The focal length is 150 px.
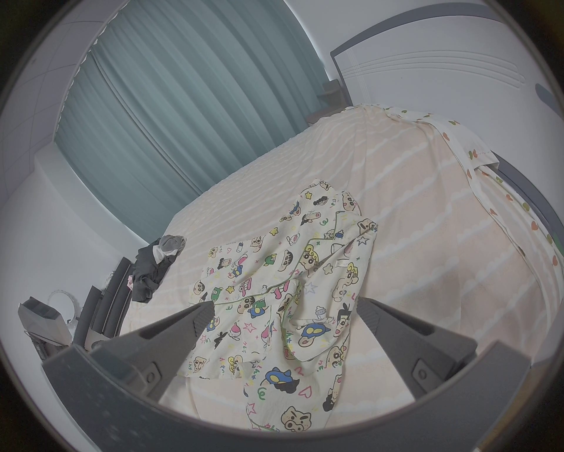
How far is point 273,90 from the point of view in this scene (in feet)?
3.436

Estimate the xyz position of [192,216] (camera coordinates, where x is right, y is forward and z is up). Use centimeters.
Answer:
(-66.3, 102.5, 7.3)

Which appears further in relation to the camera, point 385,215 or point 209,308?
point 385,215

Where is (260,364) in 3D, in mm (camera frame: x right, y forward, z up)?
(-35, 191, -222)

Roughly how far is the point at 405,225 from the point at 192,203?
1.531 m

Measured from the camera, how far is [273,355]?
18.8 centimetres

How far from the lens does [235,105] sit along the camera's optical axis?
1.080 m

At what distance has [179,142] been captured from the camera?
1208mm

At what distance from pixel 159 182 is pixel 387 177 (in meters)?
2.101

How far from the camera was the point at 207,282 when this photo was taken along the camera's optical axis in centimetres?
44.4

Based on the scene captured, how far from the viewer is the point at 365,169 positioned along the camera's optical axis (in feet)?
1.100

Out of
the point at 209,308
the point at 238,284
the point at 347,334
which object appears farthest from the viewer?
the point at 238,284

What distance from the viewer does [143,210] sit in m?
1.692

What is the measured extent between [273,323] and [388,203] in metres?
0.316

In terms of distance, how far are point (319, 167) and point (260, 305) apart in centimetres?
47.4

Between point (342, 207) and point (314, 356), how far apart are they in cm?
29.6

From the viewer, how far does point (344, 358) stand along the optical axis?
0.173 meters

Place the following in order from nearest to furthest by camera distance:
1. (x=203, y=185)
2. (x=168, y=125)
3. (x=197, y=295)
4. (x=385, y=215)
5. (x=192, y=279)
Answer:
(x=385, y=215)
(x=197, y=295)
(x=192, y=279)
(x=168, y=125)
(x=203, y=185)

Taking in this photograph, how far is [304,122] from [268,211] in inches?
48.56

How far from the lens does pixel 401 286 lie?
195mm

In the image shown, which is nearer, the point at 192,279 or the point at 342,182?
the point at 342,182

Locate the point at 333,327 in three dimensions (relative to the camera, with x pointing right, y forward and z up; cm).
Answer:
(8.1, 20.5, -16.0)

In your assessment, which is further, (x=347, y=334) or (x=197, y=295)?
(x=197, y=295)
